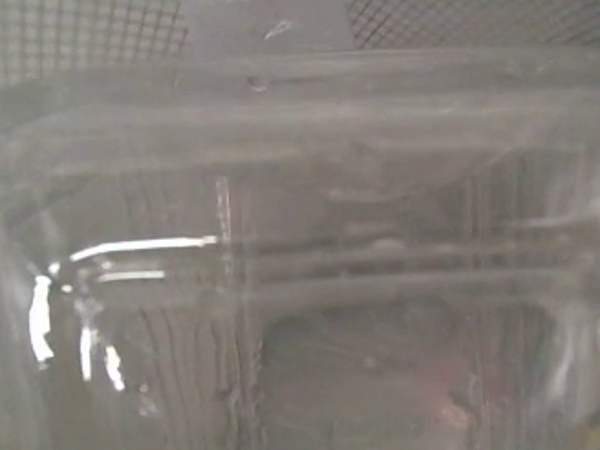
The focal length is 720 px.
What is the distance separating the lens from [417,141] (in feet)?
0.300

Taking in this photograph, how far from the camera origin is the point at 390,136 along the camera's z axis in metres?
0.091

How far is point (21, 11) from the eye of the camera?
0.124 m

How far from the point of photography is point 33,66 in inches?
5.21

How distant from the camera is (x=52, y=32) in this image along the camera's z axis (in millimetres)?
130
